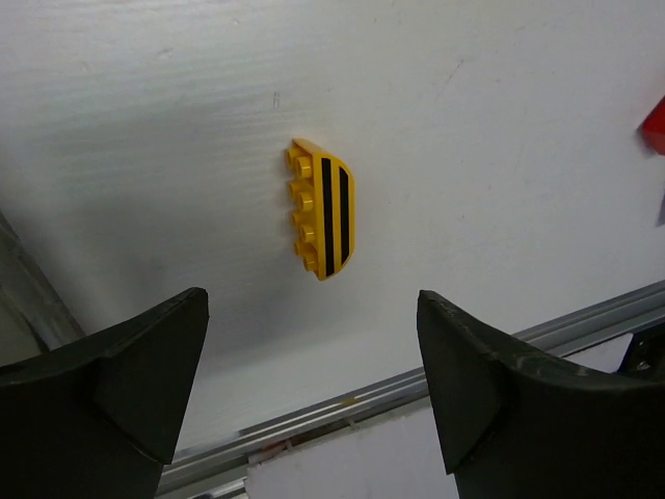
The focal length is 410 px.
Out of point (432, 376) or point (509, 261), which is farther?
point (509, 261)

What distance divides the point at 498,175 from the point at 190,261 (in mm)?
189

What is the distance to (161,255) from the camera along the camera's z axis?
0.655 ft

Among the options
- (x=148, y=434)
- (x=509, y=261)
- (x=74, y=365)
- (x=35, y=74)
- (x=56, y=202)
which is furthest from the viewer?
(x=509, y=261)

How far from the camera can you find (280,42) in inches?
6.93

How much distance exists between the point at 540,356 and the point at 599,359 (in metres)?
0.382

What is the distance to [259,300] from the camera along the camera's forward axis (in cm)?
23.1

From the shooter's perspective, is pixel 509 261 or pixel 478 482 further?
pixel 509 261

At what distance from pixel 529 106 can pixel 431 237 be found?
3.73 inches

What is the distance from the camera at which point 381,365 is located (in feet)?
0.958

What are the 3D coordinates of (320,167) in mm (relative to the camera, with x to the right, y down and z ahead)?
(-2, -37, 175)

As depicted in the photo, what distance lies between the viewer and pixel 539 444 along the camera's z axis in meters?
0.063

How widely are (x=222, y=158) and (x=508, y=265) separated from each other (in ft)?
0.699

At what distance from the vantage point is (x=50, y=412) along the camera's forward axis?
0.066 m

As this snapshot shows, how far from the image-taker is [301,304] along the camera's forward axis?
0.243 m

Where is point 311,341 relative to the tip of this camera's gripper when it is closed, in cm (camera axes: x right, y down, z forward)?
(-0.3, 3.9, 10.9)

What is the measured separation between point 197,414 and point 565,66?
303 millimetres

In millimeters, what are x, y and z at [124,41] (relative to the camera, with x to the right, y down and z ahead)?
(-78, -82, 157)

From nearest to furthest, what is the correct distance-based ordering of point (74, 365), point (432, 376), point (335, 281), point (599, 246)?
1. point (74, 365)
2. point (432, 376)
3. point (335, 281)
4. point (599, 246)

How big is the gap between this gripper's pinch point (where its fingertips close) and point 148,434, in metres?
0.068

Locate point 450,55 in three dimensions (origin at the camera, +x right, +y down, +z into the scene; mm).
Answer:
(64, -101, 206)

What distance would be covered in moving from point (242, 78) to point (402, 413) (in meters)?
0.266

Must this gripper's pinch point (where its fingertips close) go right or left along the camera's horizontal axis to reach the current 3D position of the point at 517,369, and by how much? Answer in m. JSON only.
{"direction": "right", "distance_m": 0.041}

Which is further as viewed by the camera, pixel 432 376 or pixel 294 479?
pixel 294 479

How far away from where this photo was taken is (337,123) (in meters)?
0.201

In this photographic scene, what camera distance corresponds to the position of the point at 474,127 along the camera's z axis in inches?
9.06

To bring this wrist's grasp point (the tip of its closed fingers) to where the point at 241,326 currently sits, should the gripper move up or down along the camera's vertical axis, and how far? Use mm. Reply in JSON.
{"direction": "down", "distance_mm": 26}
